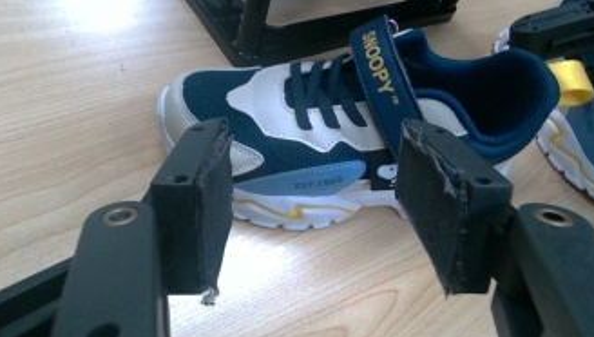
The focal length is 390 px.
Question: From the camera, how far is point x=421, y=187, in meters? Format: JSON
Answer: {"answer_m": 0.10}

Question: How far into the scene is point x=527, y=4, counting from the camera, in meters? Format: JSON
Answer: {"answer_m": 0.50}

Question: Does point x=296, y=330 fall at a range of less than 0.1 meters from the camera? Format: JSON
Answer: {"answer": false}

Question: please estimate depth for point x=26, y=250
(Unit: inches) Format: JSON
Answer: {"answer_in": 7}

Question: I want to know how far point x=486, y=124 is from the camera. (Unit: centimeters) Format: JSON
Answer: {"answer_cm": 21}

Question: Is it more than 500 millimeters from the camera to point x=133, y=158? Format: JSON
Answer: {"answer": false}

